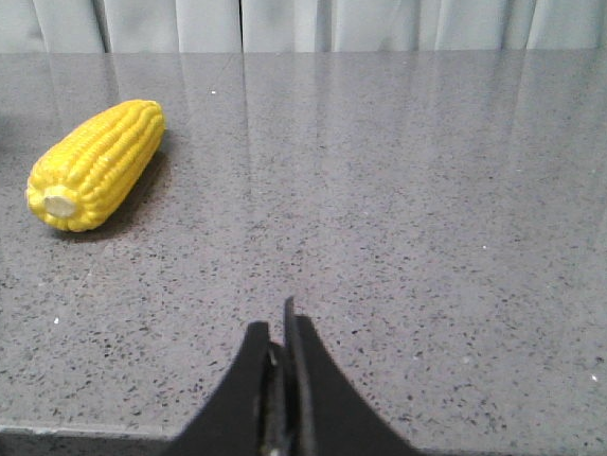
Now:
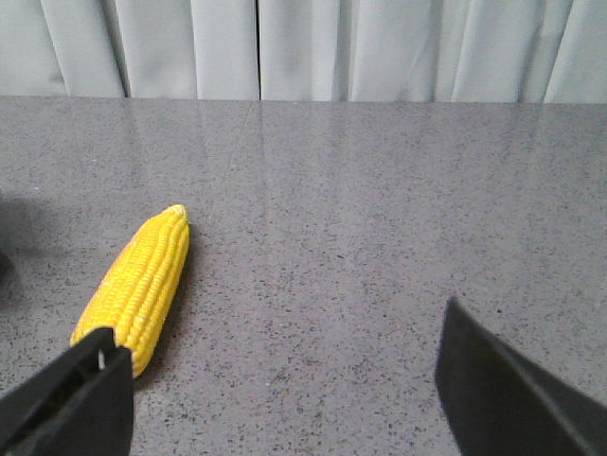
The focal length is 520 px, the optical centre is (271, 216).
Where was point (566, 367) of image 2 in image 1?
[564, 213]
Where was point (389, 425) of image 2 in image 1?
[376, 257]
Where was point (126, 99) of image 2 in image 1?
[106, 53]
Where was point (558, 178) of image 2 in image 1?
[545, 94]
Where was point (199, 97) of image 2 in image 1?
[181, 50]
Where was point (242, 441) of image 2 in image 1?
[215, 271]
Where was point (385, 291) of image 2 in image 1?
[370, 167]
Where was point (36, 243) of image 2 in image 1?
[3, 144]
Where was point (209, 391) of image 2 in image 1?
[181, 238]
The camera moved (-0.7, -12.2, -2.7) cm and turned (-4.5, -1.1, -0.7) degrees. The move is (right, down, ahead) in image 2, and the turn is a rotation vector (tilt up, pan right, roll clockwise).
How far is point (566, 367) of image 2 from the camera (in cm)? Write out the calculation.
Same point in image 1: (564, 213)
Lens distortion: small
With the camera's turn undone = (564, 213) rotated by (4.5, 1.1, 0.7) degrees = (579, 175)
Shift in y = 175 - 367 = -192 px
Pixels from centre = 175 - 216 = -41 px
Depth = (focal length × move down - pixels from centre × move ahead) / shift = (520 × (-12.2) - (-41) × (-2.7)) / (-192) = (-6344 - 110.7) / (-192) = -6454.7 / (-192) = 33.6 cm
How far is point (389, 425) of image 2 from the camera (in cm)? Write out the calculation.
Same point in image 1: (376, 257)
Lens distortion: small
With the camera's turn undone = (376, 257) rotated by (4.5, 1.1, 0.7) degrees = (386, 217)
Shift in y = 217 - 425 = -208 px
Pixels from centre = 217 - 216 = 1 px
Depth = (focal length × move down - pixels from centre × move ahead) / shift = (520 × (-12.2) - 1 × (-2.7)) / (-208) = (-6344 - (-2.7)) / (-208) = -6341.3 / (-208) = 30.5 cm
